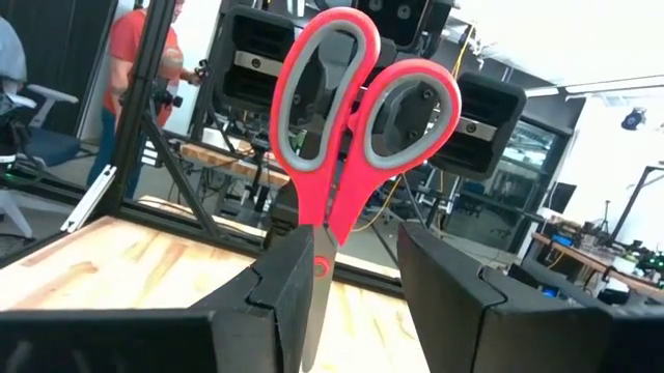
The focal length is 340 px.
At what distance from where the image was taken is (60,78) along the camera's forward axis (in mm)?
2787

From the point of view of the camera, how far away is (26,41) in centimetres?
239.8

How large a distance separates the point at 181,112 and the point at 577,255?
3.534 m

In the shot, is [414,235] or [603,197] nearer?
[414,235]

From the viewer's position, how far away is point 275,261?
0.078 metres

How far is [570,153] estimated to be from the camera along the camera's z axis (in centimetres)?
461.1

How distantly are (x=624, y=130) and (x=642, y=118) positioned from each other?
0.203 metres

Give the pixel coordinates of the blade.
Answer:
(317, 295)

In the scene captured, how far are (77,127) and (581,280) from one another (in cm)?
485.2

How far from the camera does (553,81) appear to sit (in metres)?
4.612

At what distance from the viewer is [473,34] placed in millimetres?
4342

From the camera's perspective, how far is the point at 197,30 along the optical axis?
330.7cm

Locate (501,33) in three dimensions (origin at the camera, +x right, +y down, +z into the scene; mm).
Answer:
(2166, -1898, 4247)

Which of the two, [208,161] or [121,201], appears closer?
[121,201]

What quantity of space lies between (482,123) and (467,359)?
0.526 feet

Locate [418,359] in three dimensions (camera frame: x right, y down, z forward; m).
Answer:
(0.156, 0.310, 0.595)

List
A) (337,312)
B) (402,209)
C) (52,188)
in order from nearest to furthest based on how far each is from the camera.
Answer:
1. (337,312)
2. (52,188)
3. (402,209)

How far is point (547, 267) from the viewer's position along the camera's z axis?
141.87 inches
